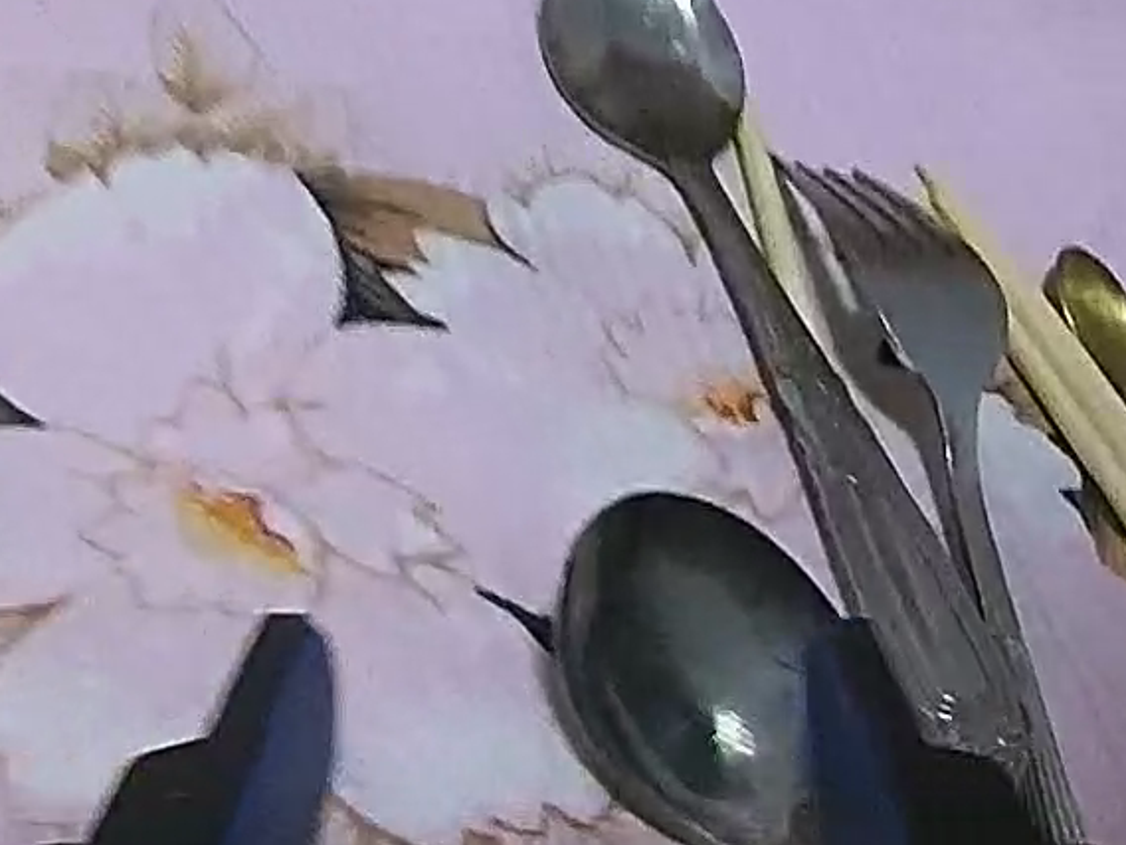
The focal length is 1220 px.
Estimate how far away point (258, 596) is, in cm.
13.4
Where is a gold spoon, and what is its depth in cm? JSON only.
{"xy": [1097, 309], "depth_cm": 20.8}
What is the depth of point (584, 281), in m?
0.180
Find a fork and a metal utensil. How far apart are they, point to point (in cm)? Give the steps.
Fork: at (921, 337), depth: about 17.2 cm
Metal utensil: at (689, 622), depth: about 12.8 cm
Offset in the image plane: about 4.9 cm
Depth offset = 17.2 - 12.8 = 4.4 cm
Distance = sqrt(offset in the image plane^2 + depth offset^2) = sqrt(4.9^2 + 4.4^2) = 6.6 cm
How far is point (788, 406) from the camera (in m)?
0.174
